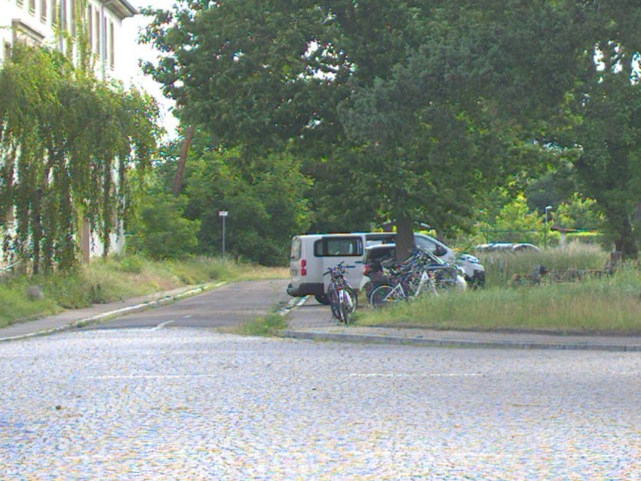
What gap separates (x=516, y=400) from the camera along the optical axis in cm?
2440

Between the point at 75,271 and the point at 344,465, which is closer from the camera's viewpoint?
the point at 344,465

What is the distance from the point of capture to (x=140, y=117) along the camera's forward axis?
226ft

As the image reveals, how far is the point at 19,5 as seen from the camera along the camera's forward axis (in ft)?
252

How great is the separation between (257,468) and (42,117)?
52.5 meters

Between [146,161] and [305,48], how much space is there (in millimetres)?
15358

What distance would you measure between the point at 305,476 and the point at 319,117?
1693 inches

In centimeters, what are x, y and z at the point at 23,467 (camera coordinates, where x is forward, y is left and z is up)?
(1776, 204, -155)

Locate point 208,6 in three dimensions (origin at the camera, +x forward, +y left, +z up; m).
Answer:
(58.98, 2.56, 5.30)

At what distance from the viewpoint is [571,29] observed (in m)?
42.7

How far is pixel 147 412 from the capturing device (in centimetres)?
2304

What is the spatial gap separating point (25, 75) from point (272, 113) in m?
12.7

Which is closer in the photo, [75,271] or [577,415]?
[577,415]

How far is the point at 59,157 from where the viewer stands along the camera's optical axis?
72014 mm

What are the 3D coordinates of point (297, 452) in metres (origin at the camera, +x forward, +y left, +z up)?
(18.39, 0.16, -1.51)

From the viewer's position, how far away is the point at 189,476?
55.2 feet

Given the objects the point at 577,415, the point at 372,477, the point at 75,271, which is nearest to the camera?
the point at 372,477

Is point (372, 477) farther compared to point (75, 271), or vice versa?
point (75, 271)

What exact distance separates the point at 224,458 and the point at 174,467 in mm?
796

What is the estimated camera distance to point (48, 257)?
71.3 metres

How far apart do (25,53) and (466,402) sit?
55030mm

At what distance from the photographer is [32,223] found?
234 ft

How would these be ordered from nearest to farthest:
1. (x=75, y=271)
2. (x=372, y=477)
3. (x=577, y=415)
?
1. (x=372, y=477)
2. (x=577, y=415)
3. (x=75, y=271)
